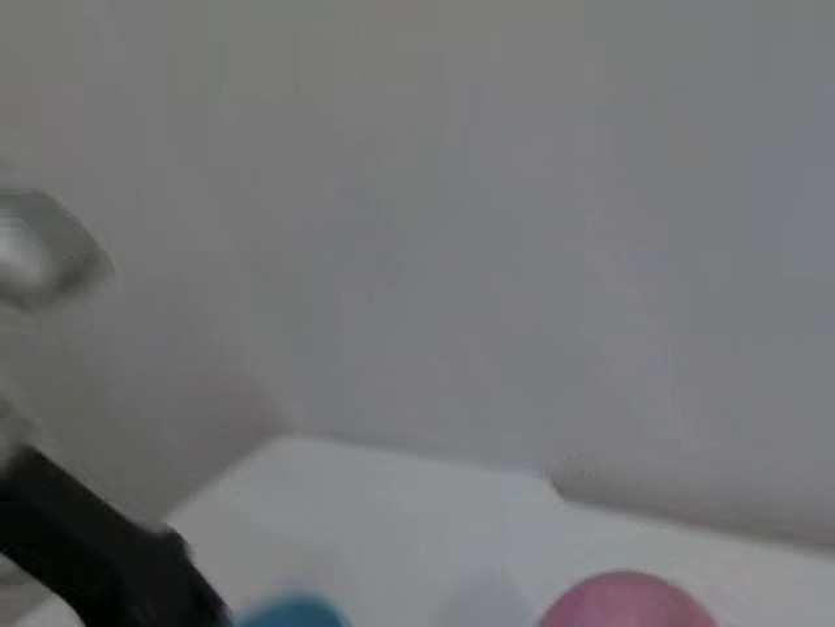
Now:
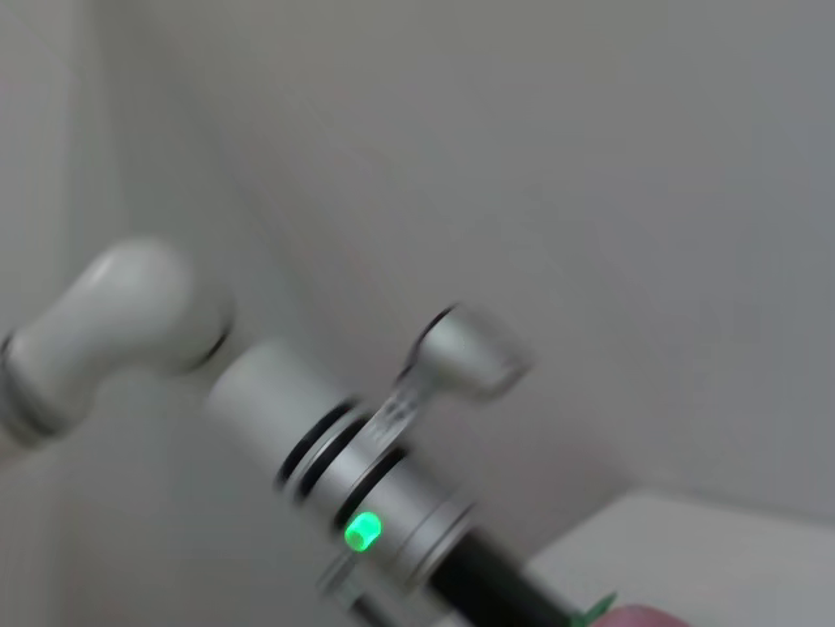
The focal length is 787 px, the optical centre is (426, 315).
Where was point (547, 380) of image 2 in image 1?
[197, 315]
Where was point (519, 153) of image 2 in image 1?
[161, 65]
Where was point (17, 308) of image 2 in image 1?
out of view
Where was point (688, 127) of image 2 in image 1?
[320, 55]
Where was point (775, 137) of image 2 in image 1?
[394, 74]
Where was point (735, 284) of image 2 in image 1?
[364, 218]
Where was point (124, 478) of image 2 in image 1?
out of view
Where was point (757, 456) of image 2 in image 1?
[384, 385]
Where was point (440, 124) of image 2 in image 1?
[74, 23]
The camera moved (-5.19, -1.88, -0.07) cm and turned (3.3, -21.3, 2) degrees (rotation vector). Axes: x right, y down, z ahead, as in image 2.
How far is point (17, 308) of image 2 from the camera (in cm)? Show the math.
Match in image 1: out of view, so can't triangulate
Estimated depth ~ 100.5 cm
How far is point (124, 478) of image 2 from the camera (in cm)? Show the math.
Match in image 1: out of view, so can't triangulate
Estimated depth ~ 99.1 cm
